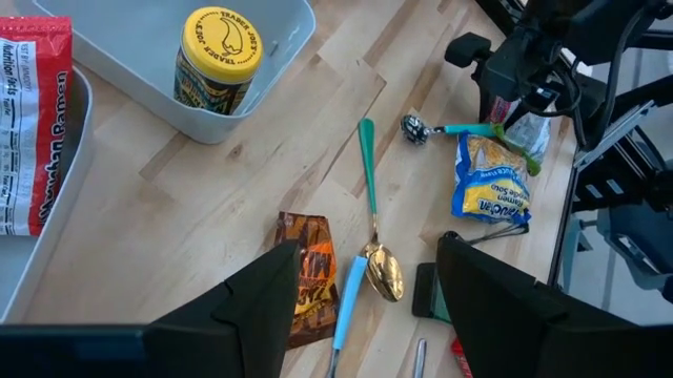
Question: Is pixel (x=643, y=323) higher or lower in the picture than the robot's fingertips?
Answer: Pixel (x=643, y=323) is lower in the picture.

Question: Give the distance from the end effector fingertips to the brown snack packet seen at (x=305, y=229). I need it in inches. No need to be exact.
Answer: My estimate: 7 inches.

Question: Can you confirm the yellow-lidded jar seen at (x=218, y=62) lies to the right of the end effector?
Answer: nope

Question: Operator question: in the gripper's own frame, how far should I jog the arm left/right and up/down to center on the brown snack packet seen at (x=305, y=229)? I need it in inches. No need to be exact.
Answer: Move the gripper 2 inches left and 3 inches down.

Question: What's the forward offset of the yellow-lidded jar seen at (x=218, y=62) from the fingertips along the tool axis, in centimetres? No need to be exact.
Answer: Approximately 13 centimetres.

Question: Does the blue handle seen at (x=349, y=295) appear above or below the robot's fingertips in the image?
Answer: In the image, the blue handle seen at (x=349, y=295) is below the robot's fingertips.

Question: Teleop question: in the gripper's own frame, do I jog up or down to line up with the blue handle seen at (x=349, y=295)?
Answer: To aim directly at the blue handle seen at (x=349, y=295), the end effector must shift, in its own frame, down.

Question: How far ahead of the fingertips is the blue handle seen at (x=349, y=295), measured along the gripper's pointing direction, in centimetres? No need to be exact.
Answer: Around 18 centimetres to go.

